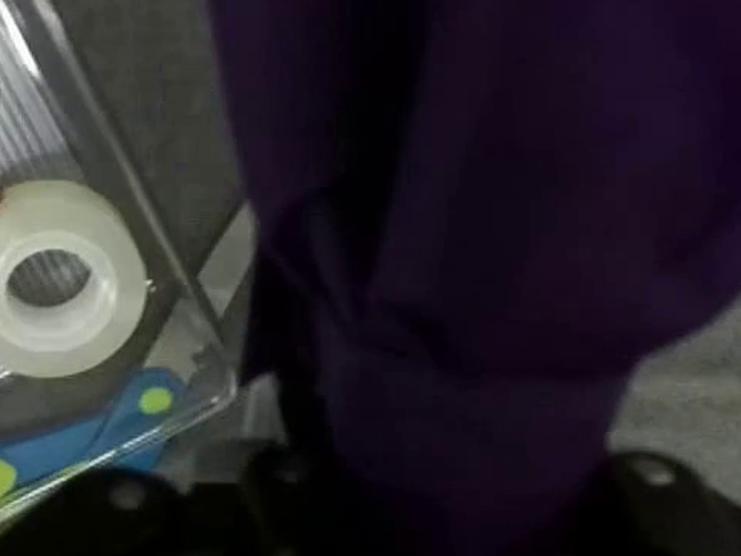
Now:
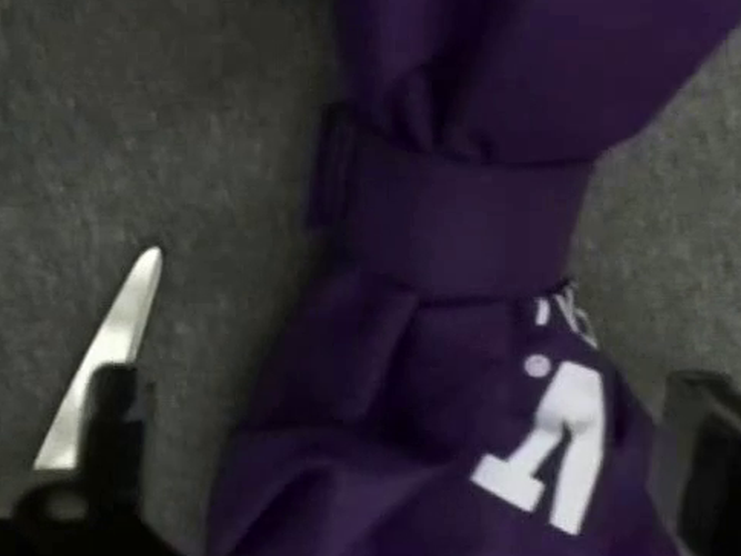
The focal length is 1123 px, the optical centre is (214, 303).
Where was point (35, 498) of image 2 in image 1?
on the gripper
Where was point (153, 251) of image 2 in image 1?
hidden
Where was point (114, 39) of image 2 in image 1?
out of view
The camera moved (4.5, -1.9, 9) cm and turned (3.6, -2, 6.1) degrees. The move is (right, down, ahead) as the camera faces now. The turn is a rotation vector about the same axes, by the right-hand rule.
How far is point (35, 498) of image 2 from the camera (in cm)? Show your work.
In image 1: it moves with the camera, so can't triangulate
Depth by eye ≈ 11.7 cm
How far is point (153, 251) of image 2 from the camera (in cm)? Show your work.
In image 1: hidden, so can't triangulate
Depth by eye ≈ 24.3 cm
